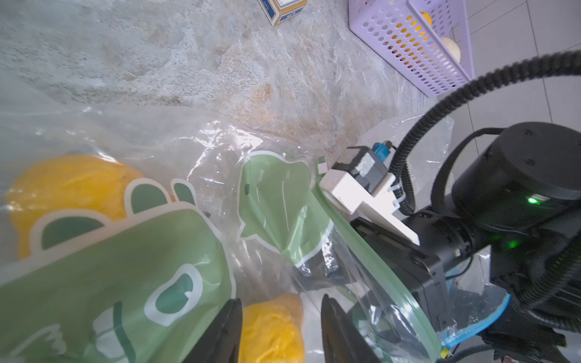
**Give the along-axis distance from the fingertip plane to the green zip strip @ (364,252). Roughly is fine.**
4 cm

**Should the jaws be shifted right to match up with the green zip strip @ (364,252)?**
yes

